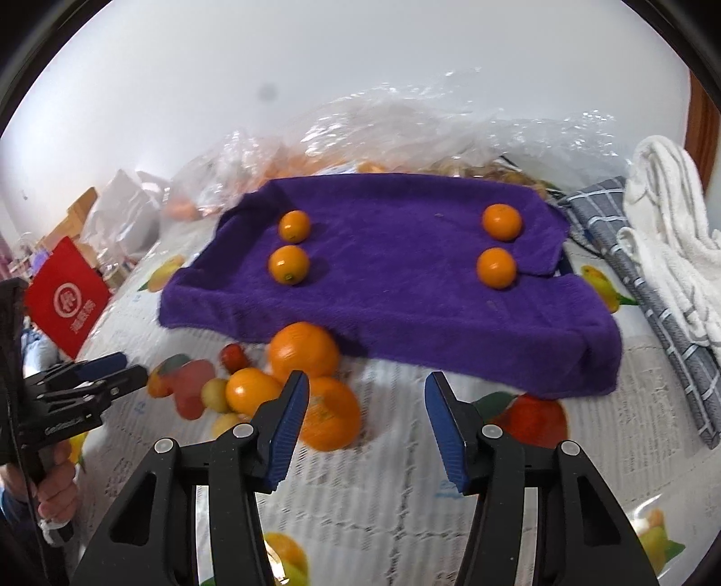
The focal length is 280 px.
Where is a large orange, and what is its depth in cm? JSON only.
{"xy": [304, 346], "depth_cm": 15.4}
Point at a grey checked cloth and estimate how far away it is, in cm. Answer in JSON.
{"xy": [594, 210], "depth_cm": 21.6}
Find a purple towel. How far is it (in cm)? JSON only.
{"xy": [394, 247], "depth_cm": 25.2}
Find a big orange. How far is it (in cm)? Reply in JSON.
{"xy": [248, 387], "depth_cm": 15.0}
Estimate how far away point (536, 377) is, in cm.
14.3
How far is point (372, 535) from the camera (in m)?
0.11
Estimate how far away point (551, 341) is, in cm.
13.4
